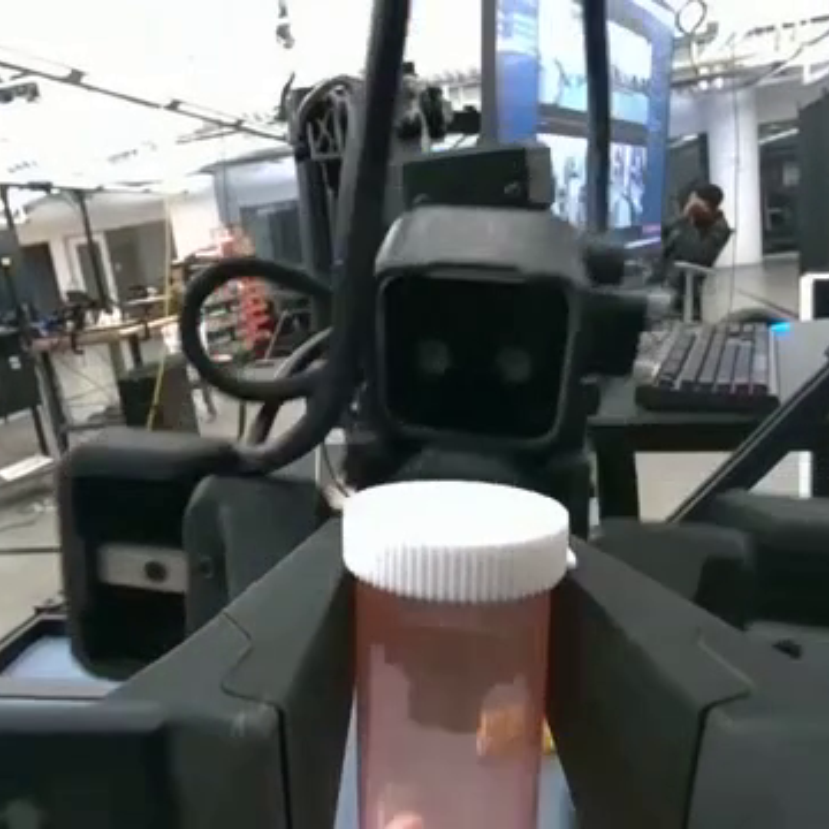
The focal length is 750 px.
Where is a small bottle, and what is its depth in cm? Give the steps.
Pixel: (454, 551)
Edges: (355, 655), (546, 655)
Size in the image = 546 - 355 = 191 px
Physical size ≈ 2.2 cm
Distance = focal length × physical size / size in the image = 750 × 2.2 / 191 = 8.6 cm
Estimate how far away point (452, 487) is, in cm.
9.8
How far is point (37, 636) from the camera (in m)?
0.683
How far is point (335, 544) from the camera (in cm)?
9.5
